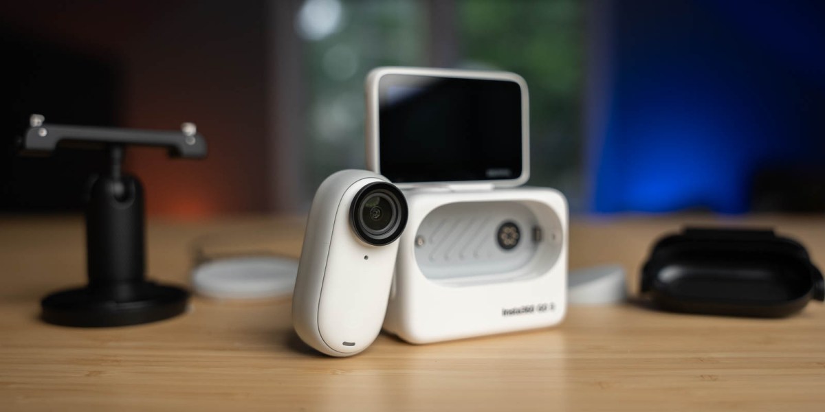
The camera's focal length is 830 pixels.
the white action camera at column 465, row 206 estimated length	0.09 m.
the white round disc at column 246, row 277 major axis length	0.04 m.
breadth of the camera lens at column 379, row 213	0.02 m.
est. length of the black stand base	0.05 m.
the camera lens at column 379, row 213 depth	0.25 m.
